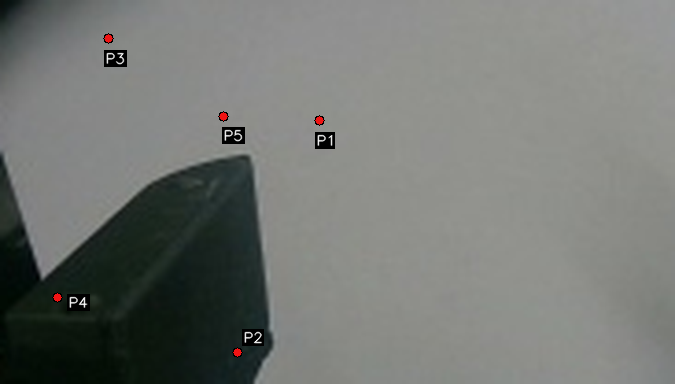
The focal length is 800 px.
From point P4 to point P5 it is 18.6 cm.
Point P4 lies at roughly 7.5 cm from the camera.
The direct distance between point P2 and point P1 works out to 14.4 cm.
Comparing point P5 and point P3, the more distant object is point P3.
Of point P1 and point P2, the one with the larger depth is point P1.
